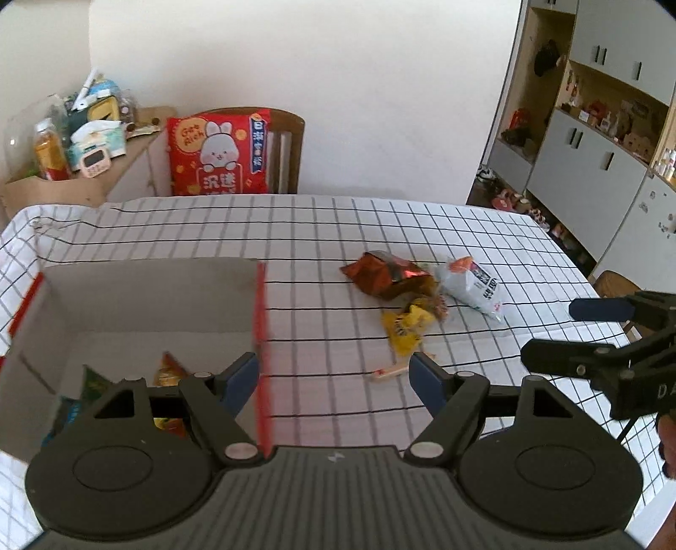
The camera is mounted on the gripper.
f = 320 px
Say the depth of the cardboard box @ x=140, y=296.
Around 29.5 cm.
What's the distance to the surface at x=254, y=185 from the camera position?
Around 102.4 cm.
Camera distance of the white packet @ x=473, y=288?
Around 39.6 cm.
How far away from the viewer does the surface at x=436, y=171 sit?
Around 126.8 cm.
